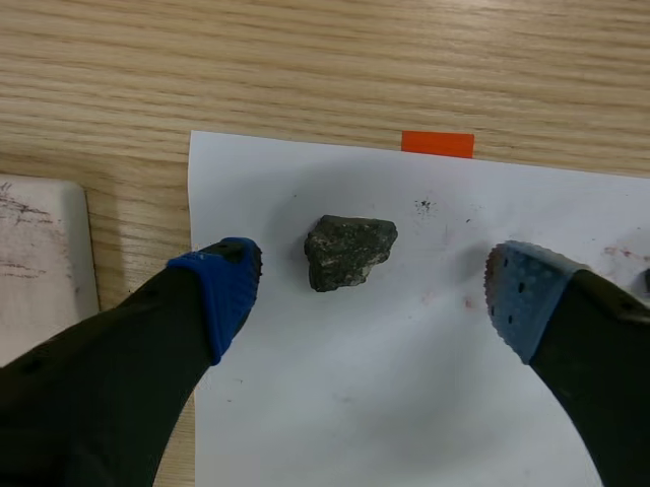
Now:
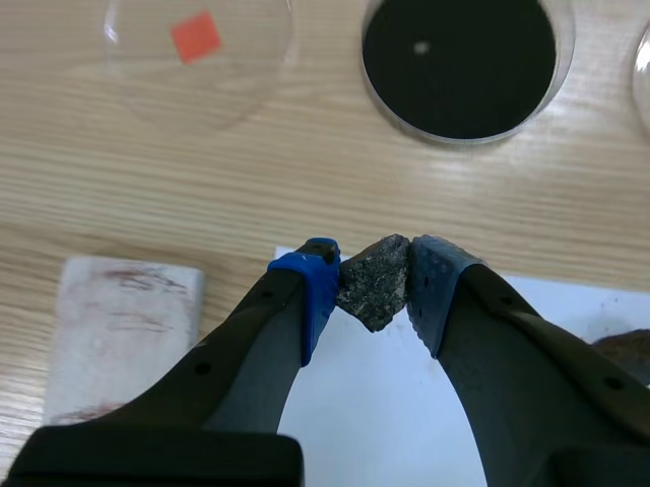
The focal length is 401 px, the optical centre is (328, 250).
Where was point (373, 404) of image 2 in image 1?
[341, 349]
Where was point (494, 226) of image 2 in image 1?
[531, 91]
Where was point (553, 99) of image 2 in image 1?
out of view
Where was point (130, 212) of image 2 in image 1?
out of view
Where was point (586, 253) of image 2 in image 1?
out of view
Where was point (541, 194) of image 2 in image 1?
[623, 26]
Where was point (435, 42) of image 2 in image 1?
out of view
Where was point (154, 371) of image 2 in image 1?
[36, 329]
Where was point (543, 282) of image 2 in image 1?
[597, 180]
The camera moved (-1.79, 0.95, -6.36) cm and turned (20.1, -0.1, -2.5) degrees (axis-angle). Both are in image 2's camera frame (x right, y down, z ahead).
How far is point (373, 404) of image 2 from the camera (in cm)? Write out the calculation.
In image 1: (341, 349)
Lens distortion: small
Without the rotation = (341, 349) rotated by (-20.1, 0.1, 2.5) degrees = (335, 521)
Disparity in y = 521 - 404 = 117 px
Pixels from centre = 521 - 250 = 271 px
Depth = (focal length * move down - pixels from centre * move ahead) / disparity = (401 * 0.95 - 271 * (-6.36)) / 117 = (380.95 - (-1723.56)) / 117 = 2104.51 / 117 = 18.0 cm
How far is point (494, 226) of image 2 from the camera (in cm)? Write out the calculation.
In image 1: (531, 91)
Lens distortion: small
Without the rotation = (531, 91) rotated by (-20.1, 0.1, 2.5) degrees = (522, 247)
Disparity in x = 522 - 494 = 28 px
Pixels from centre = 522 - 328 = 194 px
Depth = (focal length * move right - pixels from centre * move ahead) / disparity = (401 * (-1.79) - 194 * (-6.36)) / 28 = (-717.79 - (-1233.84)) / 28 = 516.05 / 28 = 18.4 cm
